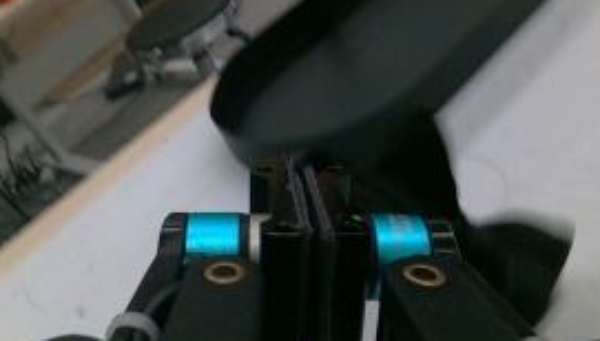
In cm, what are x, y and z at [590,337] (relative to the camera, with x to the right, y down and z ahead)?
(9.6, 5.6, 17.0)

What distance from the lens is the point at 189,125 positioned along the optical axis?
1.215 feet

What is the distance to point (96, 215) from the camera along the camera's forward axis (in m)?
0.326

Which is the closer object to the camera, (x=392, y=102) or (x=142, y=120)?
(x=392, y=102)

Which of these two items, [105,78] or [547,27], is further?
[105,78]

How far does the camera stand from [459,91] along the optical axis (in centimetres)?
28.3

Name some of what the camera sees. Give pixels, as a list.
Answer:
- fabric (505, 251)

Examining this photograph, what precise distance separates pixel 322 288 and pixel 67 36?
6.132 ft

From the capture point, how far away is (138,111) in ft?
6.374

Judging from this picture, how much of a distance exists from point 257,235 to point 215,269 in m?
0.015

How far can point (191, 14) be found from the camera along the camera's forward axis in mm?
1145

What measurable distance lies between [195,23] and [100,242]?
0.894m

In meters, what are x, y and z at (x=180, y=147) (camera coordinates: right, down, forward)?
(-0.090, -0.017, 0.351)

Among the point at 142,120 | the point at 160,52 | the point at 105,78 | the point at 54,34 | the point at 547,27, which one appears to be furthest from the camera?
the point at 105,78

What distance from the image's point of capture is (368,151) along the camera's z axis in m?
0.262

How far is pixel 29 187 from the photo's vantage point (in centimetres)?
173.8

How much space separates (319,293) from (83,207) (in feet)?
1.010

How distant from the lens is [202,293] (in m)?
0.061
